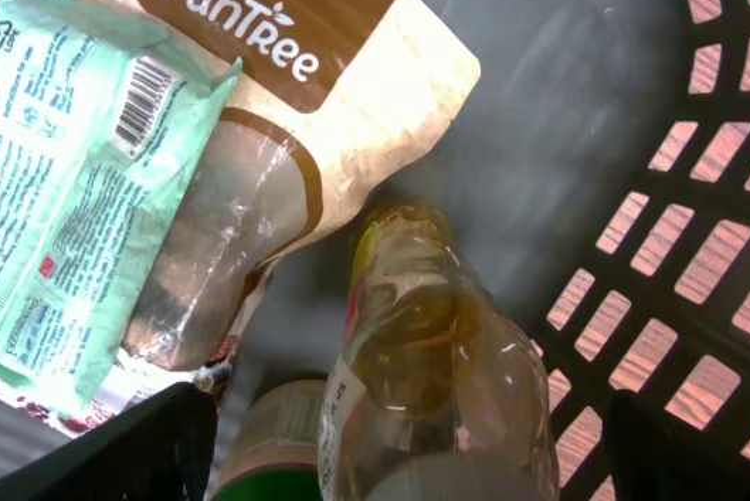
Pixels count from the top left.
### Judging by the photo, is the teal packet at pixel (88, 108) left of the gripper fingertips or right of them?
left

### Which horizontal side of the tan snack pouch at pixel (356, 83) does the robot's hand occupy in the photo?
right

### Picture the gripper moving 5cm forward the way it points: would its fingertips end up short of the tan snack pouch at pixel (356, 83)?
yes

